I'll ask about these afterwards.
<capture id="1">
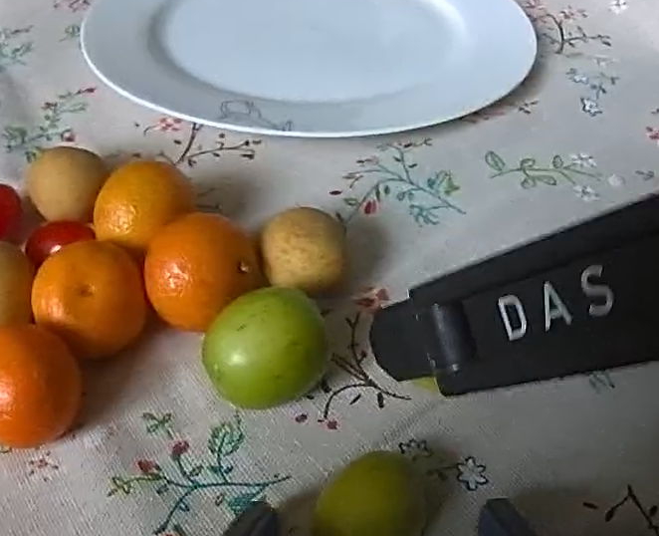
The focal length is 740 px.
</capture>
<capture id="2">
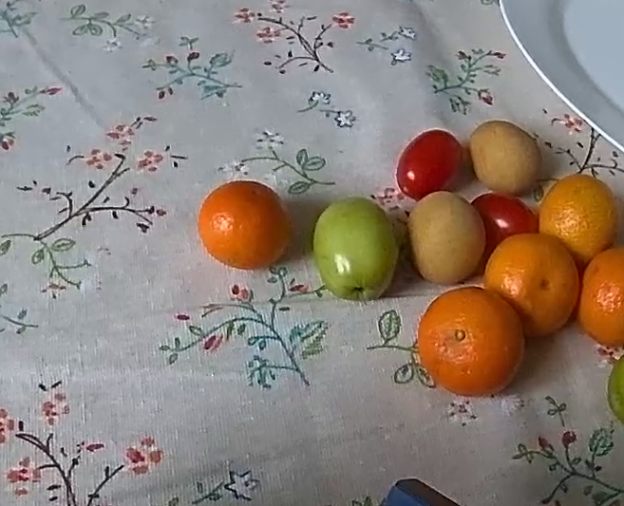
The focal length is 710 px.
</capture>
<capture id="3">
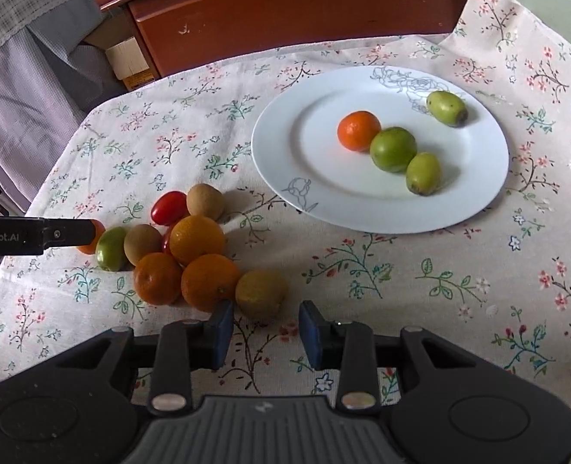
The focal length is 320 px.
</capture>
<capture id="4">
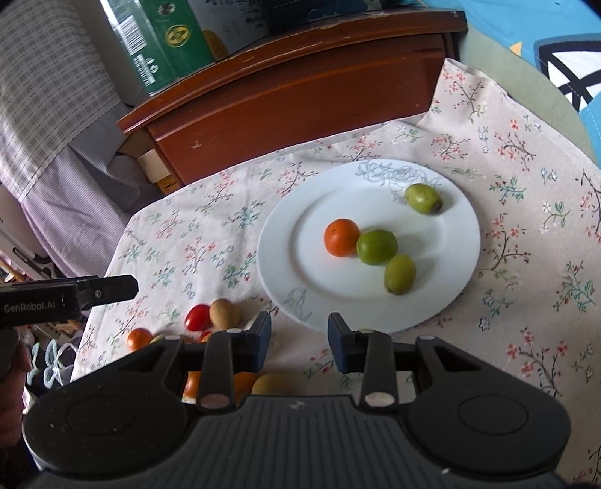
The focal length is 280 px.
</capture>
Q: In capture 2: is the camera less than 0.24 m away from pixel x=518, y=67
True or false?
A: False
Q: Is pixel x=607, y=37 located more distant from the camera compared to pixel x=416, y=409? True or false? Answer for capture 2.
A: True
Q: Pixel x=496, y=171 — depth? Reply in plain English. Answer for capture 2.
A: The camera is separated from pixel x=496, y=171 by 0.26 m.
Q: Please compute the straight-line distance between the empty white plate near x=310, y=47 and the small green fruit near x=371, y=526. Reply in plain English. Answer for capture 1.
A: The empty white plate near x=310, y=47 and the small green fruit near x=371, y=526 are 0.23 m apart.
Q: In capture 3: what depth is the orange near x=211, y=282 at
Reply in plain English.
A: The camera sees the orange near x=211, y=282 at a depth of 0.17 m.
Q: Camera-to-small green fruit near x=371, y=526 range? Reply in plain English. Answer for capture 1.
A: The distance between the lens and the small green fruit near x=371, y=526 is 0.15 m.
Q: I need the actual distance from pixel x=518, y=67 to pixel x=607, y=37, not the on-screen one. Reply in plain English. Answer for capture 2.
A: Pixel x=518, y=67 and pixel x=607, y=37 are 0.06 m apart.
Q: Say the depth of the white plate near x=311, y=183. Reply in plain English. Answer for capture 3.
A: The camera sees the white plate near x=311, y=183 at a depth of 0.22 m.
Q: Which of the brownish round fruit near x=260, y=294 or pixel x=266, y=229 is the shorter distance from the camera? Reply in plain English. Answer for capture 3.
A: Of the brownish round fruit near x=260, y=294 and pixel x=266, y=229, the camera is closer to the brownish round fruit near x=260, y=294.
